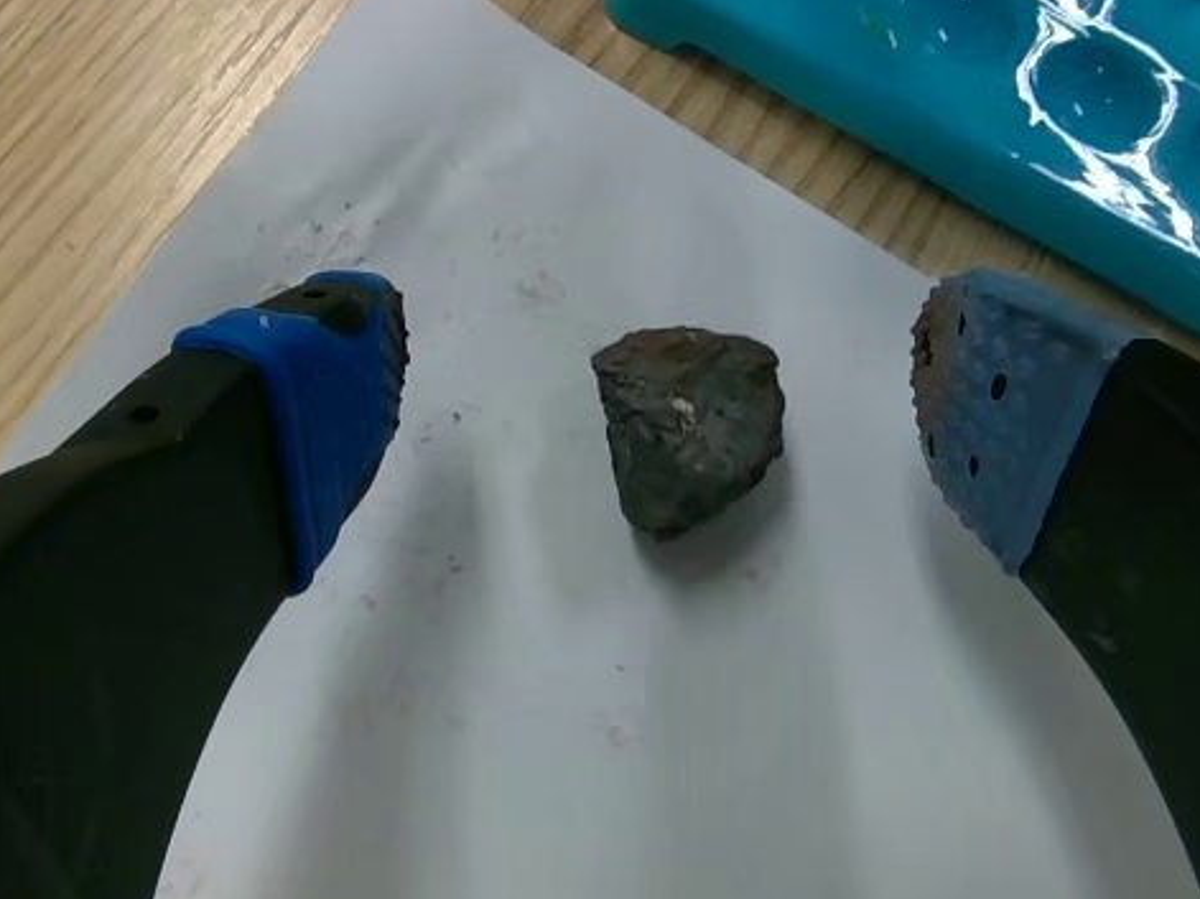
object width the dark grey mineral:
23 mm
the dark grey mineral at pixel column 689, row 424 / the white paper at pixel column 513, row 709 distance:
41 mm
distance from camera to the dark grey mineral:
124 mm
